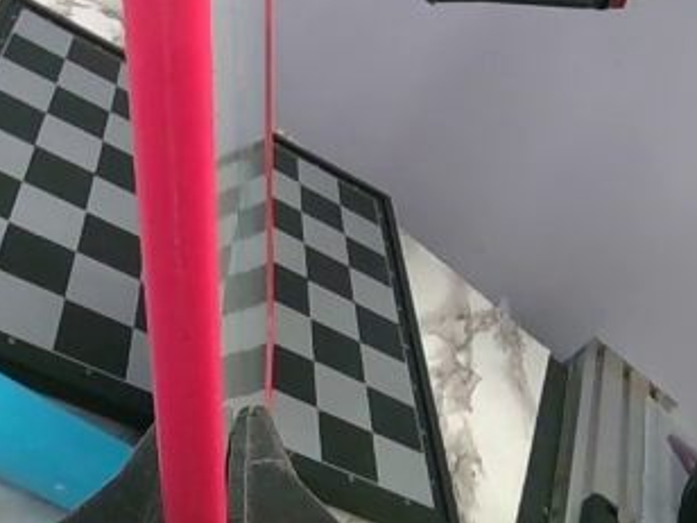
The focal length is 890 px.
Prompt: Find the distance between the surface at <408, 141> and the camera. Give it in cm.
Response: Roughly 75.1 cm from the viewpoint.

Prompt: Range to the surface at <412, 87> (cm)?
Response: I'd estimate 73.6 cm.

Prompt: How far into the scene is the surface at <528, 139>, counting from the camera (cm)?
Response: Roughly 72.6 cm from the viewpoint.

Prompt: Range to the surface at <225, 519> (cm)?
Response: Its depth is about 9.0 cm.

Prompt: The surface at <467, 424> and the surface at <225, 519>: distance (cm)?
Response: Best guess: 50.5 cm.

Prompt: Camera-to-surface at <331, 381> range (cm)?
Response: Estimated at 48.7 cm.

